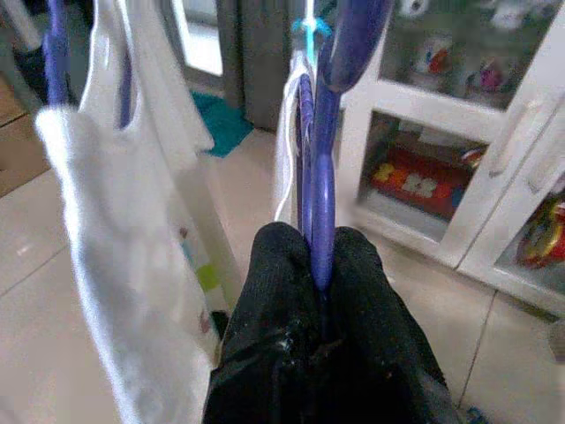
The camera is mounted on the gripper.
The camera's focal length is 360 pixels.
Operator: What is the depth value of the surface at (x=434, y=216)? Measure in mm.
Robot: Depth: 911 mm.
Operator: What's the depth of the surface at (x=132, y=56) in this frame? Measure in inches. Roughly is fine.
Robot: The camera is 9 in from the surface at (x=132, y=56).
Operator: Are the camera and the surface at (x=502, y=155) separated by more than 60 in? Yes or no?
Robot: No
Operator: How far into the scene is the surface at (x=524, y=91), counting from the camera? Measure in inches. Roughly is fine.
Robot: That's 22 in.
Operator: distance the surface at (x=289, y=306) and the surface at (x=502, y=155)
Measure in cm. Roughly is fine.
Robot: I get 72 cm.
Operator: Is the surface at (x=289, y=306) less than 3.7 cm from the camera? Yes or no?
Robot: No
